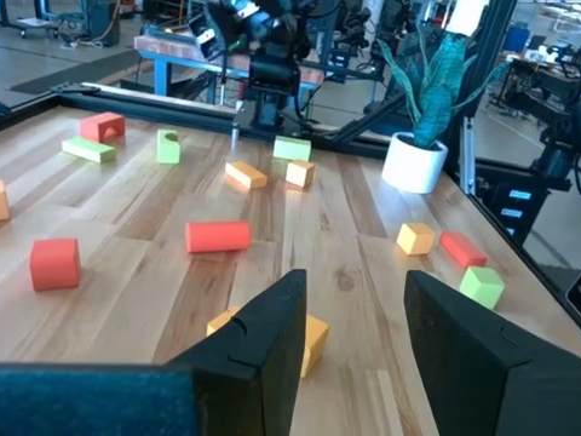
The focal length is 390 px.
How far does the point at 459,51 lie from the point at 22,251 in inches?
22.44

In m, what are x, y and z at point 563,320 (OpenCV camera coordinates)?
(0.293, 0.110, 0.392)

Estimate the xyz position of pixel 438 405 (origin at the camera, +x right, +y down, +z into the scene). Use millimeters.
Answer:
(33, 41, 83)

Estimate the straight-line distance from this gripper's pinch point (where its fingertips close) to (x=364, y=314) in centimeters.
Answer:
26.6

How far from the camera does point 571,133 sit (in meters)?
0.729

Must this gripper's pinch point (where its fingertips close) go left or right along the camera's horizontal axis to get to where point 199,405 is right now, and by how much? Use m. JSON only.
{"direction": "left", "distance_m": 0.029}

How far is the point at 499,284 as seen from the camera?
38.1cm

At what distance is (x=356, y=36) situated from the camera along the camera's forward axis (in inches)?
97.27

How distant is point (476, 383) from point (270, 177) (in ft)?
1.796

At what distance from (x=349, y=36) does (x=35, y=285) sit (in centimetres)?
247.7

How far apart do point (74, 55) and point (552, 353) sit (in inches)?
227.59

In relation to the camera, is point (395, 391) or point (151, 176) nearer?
point (395, 391)

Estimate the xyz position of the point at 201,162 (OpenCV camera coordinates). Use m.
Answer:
(-0.132, -0.083, 0.608)

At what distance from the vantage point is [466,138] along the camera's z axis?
70.8cm

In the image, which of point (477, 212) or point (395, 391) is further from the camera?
point (477, 212)

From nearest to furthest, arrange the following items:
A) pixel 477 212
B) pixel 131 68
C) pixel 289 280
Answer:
pixel 289 280 < pixel 477 212 < pixel 131 68

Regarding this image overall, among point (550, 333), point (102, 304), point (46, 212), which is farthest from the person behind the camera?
point (46, 212)

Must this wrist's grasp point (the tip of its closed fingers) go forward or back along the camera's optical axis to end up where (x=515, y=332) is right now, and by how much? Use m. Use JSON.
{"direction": "back", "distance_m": 0.041}

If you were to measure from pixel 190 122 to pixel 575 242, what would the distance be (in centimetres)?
297.9

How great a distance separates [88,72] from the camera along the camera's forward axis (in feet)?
14.182

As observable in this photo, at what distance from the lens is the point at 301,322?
9.0cm

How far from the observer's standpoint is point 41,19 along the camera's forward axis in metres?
5.299

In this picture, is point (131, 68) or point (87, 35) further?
point (87, 35)

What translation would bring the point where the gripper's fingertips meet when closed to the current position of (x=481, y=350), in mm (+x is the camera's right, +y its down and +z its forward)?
(13, 3, -43)

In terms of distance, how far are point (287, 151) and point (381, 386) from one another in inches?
18.29

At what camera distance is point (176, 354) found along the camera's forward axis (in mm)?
294

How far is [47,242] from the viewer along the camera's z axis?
335 mm
